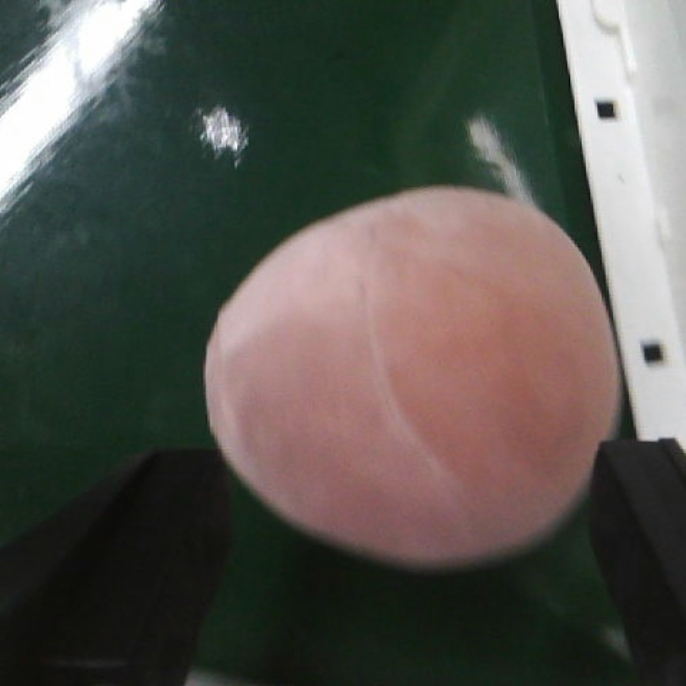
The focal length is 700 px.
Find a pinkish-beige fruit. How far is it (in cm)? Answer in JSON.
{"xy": [410, 378], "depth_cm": 14.6}
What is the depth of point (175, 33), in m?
0.229
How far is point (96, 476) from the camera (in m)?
0.198
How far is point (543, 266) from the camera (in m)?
0.163
